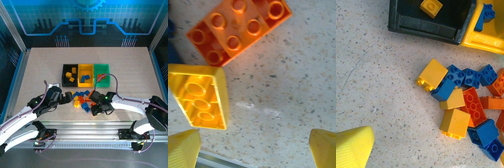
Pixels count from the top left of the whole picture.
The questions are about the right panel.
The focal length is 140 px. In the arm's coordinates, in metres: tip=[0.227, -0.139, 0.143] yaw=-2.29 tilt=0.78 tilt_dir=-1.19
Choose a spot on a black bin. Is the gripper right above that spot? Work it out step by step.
Black bin: at (425, 29)
Going straight down, the gripper lands at: (406, 121)
Gap right in the picture ≈ 0.015 m
Gap up in the picture ≈ 0.141 m
Picture right, in the arm's axes = (cos(yaw), sin(yaw)) = (cos(-2.29), sin(-2.29)) = (-0.659, -0.752)
Picture up, in the arm's axes = (-sin(yaw), cos(yaw)) = (0.752, -0.659)
Move = gap right × picture right + gap up × picture up = 0.015 × (-0.659, -0.752) + 0.141 × (0.752, -0.659) = (0.096, -0.104) m
Target = tip + move = (0.227, -0.139) + (0.096, -0.104) = (0.323, -0.243) m
Length of the move = √(0.096² + (-0.104)²) = 0.142 m
Lined up (within 0.02 m)? 0.142 ≥ 0.02, so no
